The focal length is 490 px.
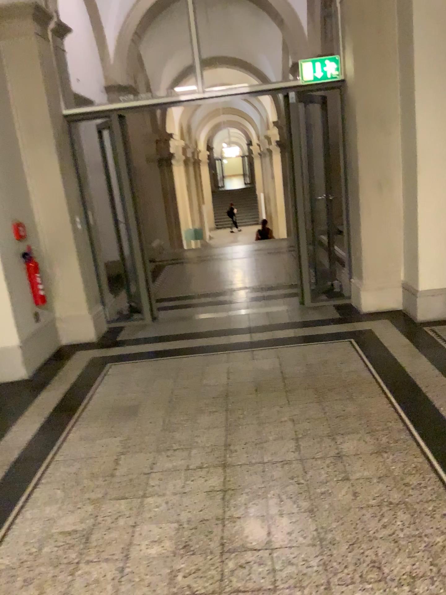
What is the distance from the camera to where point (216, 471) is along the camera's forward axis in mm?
2559

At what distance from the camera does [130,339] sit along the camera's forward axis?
4781 mm

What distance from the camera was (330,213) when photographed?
4.98m

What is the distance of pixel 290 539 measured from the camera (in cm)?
204

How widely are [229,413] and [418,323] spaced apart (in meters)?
2.08

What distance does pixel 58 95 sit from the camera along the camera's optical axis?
14.8ft

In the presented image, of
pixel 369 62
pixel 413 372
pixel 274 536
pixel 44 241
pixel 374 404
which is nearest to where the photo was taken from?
pixel 274 536

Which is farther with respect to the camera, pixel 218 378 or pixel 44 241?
pixel 44 241

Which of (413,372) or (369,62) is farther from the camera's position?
(369,62)

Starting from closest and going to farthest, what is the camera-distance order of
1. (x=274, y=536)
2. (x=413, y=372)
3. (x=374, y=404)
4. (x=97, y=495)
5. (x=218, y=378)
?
(x=274, y=536) < (x=97, y=495) < (x=374, y=404) < (x=413, y=372) < (x=218, y=378)

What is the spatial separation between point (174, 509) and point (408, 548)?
1.02 metres

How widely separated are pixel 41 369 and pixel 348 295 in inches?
117

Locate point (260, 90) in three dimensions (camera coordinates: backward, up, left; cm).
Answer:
(-468, 189, -36)

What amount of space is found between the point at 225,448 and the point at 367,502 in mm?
839

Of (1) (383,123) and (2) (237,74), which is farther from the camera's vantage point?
(2) (237,74)

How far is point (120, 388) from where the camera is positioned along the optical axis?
3.74 meters

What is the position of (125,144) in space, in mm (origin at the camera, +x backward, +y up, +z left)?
(-4930, 1463, 962)

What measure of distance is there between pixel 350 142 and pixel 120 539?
3824mm

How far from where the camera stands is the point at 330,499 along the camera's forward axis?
2256mm

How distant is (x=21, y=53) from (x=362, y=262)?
356 centimetres

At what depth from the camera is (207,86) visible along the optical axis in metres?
4.77

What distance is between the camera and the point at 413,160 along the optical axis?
4.13 m

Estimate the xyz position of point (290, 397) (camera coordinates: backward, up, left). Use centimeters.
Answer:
(-329, -71, -45)
